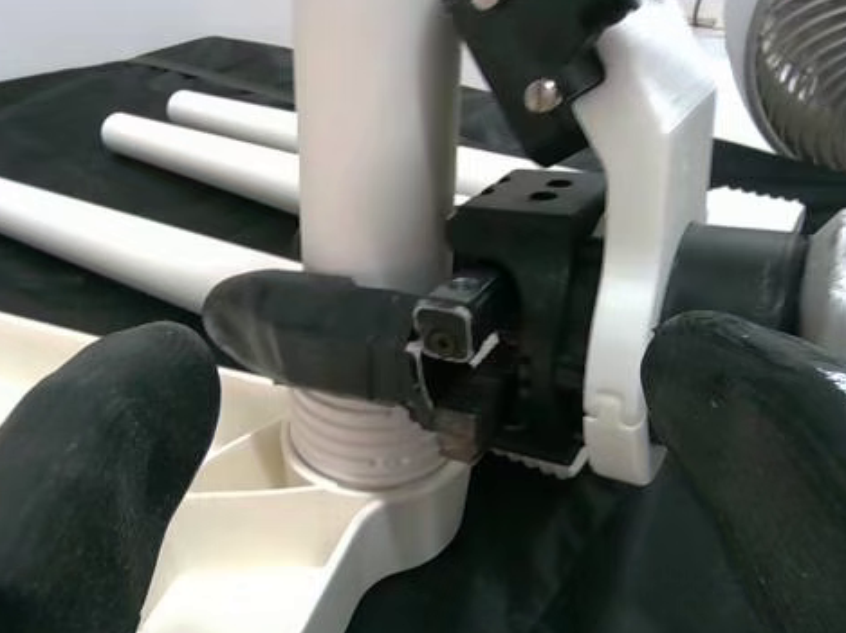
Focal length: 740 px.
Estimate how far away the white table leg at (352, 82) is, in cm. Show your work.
Actual size ≈ 3.6 cm
Edges: (294, 82), (457, 82)
Apparent size = 457 - 294 = 163 px
Depth = focal length * actual size / apparent size = 740 * 3.6 / 163 = 16.3 cm
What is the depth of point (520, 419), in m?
0.18
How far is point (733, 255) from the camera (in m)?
0.14
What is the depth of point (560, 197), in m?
0.16
